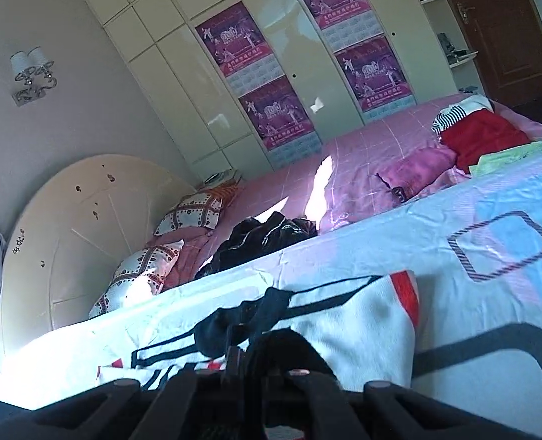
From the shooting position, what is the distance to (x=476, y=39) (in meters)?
2.44

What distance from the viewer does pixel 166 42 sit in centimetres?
240.0

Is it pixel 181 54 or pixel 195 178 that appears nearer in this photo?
pixel 181 54

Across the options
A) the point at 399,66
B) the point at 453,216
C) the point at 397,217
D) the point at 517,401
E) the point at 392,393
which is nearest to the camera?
the point at 392,393

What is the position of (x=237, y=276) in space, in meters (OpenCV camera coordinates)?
(-0.054, 0.093, 0.611)

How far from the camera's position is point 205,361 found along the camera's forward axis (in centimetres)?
45.1

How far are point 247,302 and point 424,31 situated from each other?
7.945ft

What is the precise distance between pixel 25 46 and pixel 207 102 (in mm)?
1337

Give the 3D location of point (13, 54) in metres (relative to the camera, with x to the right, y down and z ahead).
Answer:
(-1.372, -0.969, 1.554)

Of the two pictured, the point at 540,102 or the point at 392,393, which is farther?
the point at 540,102

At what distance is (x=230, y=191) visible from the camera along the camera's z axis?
2.16 meters

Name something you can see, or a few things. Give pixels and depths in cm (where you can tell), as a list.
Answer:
- pink bedspread [351,164]
- red garment [486,134]: 111.5 cm
- black garment [261,239]: 116.1 cm
- round headboard [81,239]: 157.5 cm
- red cuff [406,299]: 35.3 cm
- bedsheet [511,189]: 43.3 cm

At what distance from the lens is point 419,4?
2081 mm

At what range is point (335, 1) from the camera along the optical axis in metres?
2.16

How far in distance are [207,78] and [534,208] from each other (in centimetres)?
247.0

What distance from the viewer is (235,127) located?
8.699ft

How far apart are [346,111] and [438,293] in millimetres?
2327

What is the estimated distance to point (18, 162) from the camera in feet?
4.76
